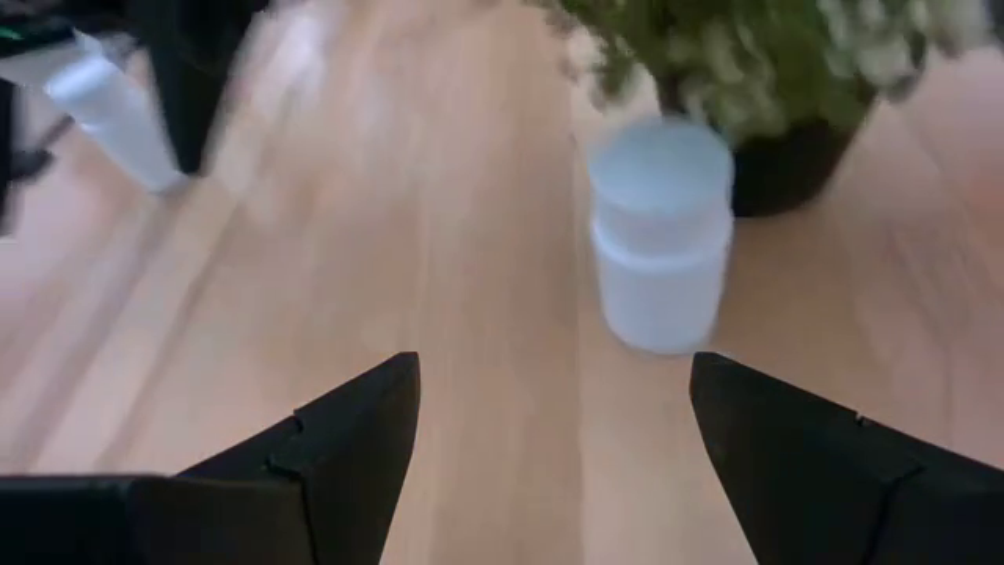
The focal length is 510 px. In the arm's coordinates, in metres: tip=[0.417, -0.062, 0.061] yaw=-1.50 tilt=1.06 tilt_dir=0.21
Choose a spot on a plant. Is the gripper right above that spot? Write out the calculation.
Plant: pixel (827, 55)
Where the gripper would land: (591, 477)
Error right in the image: about 0.075 m
Error up in the image: about 0.068 m
Image right, in the arm's axes = (cos(yaw), sin(yaw)) = (cos(-1.50), sin(-1.50)) = (0.071, -0.997)
Image up, in the arm's axes = (-sin(yaw), cos(yaw)) = (0.997, 0.071)
Move = error right * image right + error up * image up = 0.075 * (0.071, -0.997) + 0.068 * (0.997, 0.071) = (0.073, -0.070) m
Target = tip + move = (0.417, -0.062) + (0.073, -0.070) = (0.490, -0.132) m
Distance to move = sqrt(0.073^2 + (-0.070)^2) = 0.101 m
Lined up (within 0.02 m)? 0.101 >= 0.02, so no
